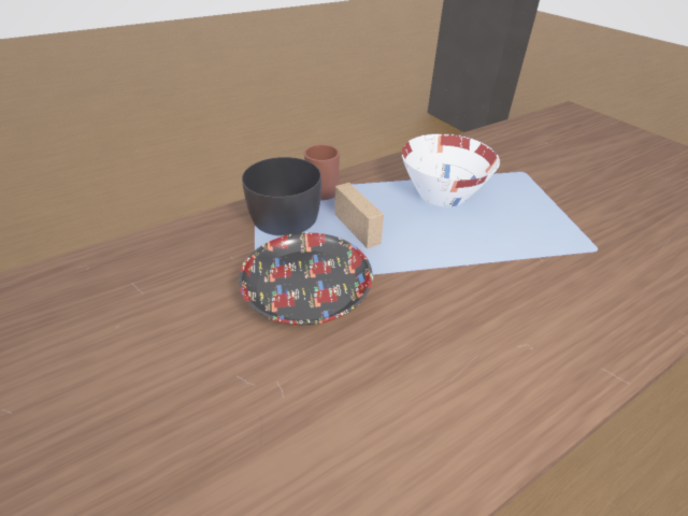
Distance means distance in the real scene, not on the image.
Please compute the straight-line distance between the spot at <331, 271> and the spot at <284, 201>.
about 11 cm
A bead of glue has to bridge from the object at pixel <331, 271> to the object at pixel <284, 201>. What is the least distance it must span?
about 2 cm
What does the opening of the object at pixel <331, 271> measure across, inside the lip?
about 15 cm
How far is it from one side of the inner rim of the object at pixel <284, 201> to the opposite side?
about 11 cm
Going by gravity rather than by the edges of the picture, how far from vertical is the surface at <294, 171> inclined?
about 2°
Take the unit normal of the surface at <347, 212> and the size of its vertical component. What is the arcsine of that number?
about 0°
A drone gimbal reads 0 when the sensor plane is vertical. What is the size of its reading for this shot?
about 41°
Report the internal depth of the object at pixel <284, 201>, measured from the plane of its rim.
about 7 cm
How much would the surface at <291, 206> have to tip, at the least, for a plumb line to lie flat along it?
about 1°
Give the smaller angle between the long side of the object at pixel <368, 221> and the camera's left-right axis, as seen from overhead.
about 60°
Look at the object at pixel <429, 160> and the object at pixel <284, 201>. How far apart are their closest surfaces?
about 13 cm
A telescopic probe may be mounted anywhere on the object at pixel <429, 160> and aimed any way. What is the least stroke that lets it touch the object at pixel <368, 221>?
about 9 cm
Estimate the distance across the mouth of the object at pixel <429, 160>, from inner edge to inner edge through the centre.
about 14 cm
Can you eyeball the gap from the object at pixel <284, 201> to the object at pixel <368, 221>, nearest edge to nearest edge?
about 2 cm
